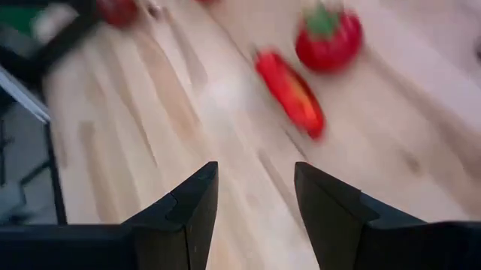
Q: Using screen coordinates where y increases downward, is the dy needed to move a cursor from the red pepper @ (288, 86) to the tomato @ (329, 37) positive or negative?
A: negative
Q: Which side edge of the image, right or left, would the tomato @ (329, 37) reach if pushed sideways along the longest route out?
A: left
